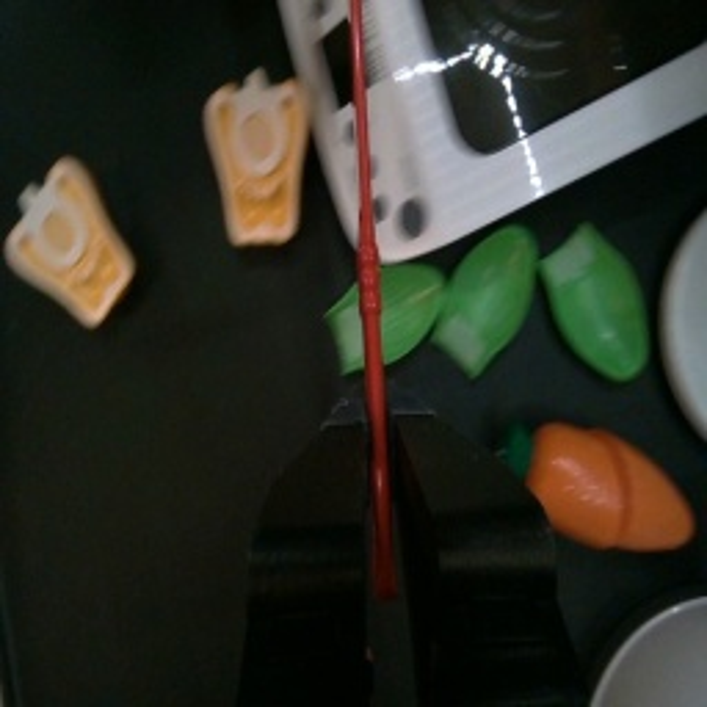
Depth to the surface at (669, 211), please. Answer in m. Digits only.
0.211
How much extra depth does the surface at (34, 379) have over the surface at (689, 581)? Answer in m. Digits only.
0.043
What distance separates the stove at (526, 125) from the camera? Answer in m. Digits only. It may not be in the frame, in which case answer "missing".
0.187
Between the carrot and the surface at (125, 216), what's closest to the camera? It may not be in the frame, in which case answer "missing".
carrot
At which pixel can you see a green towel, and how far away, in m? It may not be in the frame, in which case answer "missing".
missing
